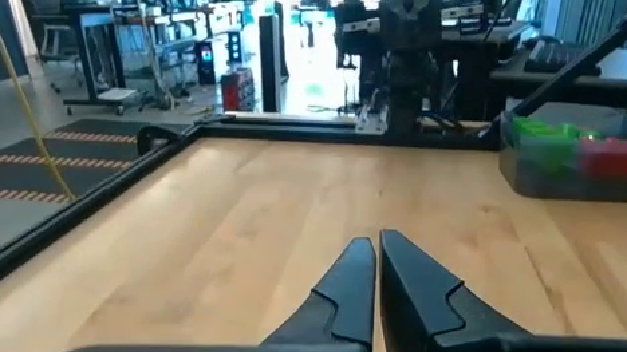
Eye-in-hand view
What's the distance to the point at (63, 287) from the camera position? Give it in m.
Approximately 0.394 m.

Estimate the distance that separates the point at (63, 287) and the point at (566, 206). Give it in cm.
Approximately 55.5 cm.

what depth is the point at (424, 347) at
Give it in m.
Approximately 0.064 m.

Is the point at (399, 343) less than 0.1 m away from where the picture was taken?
Yes.

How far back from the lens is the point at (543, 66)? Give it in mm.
Approximately 999 mm.

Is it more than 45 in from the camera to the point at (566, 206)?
No.

